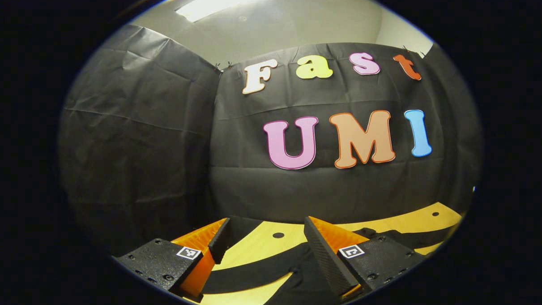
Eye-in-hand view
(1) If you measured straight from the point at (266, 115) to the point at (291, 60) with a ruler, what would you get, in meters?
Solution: about 0.512 m
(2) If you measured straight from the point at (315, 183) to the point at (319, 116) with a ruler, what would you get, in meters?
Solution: about 0.385 m
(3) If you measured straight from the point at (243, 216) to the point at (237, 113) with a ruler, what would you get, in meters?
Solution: about 0.740 m
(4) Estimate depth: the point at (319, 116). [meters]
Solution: about 0.683 m
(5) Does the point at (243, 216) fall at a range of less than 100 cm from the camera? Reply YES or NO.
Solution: YES
